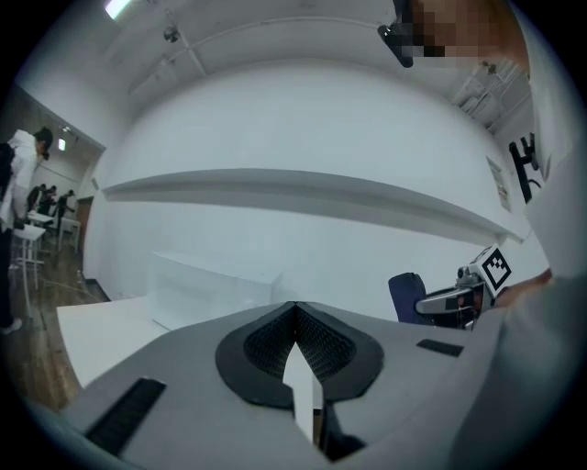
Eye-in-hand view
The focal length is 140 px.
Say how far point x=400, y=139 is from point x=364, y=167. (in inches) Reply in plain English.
Measured point to point, point x=400, y=139 and point x=364, y=167 are 14.3 inches apart.

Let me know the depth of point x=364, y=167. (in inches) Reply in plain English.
From the lens, point x=364, y=167 is about 23.0 inches away.

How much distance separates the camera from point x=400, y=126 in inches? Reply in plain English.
Point x=400, y=126 sits 24.0 inches from the camera.

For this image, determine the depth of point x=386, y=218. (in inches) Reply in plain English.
Along the camera's viewing axis, point x=386, y=218 is 26.8 inches out.

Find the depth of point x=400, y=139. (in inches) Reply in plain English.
The camera sees point x=400, y=139 at a depth of 23.4 inches.

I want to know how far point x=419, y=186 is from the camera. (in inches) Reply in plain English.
The photo places point x=419, y=186 at a depth of 21.2 inches.

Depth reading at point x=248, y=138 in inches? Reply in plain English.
The distance from the camera to point x=248, y=138 is 26.8 inches.

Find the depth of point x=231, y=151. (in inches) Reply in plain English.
In camera coordinates, point x=231, y=151 has a depth of 26.6 inches.

